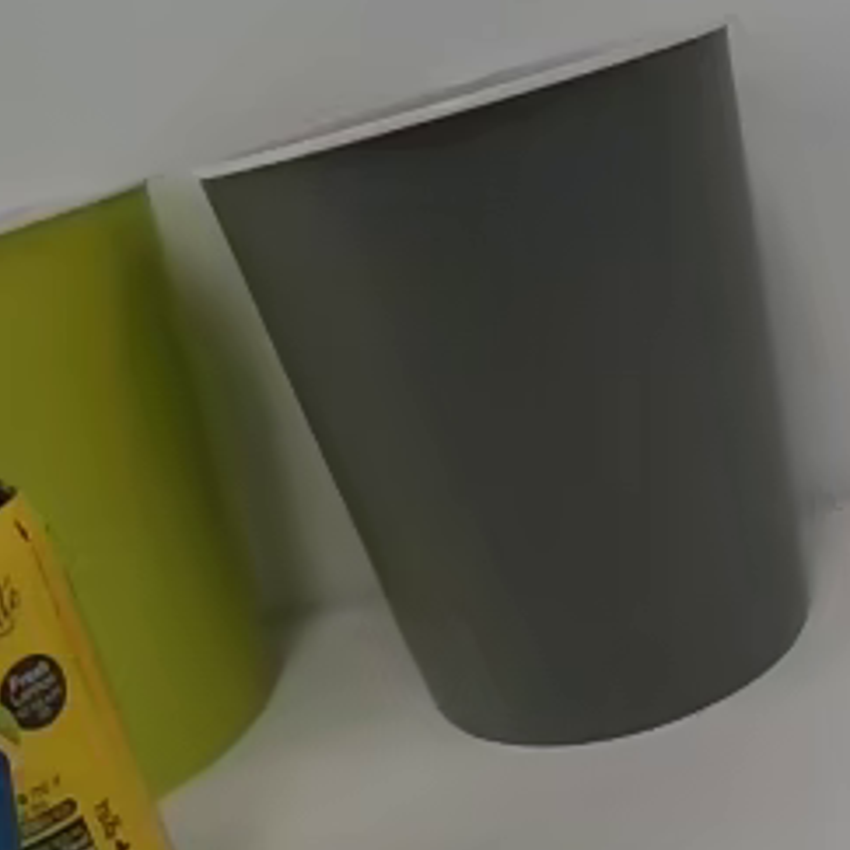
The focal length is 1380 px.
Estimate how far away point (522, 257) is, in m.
0.429
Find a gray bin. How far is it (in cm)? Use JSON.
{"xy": [547, 386], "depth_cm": 44.6}
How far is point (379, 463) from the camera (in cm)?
47.6
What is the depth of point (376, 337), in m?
0.447
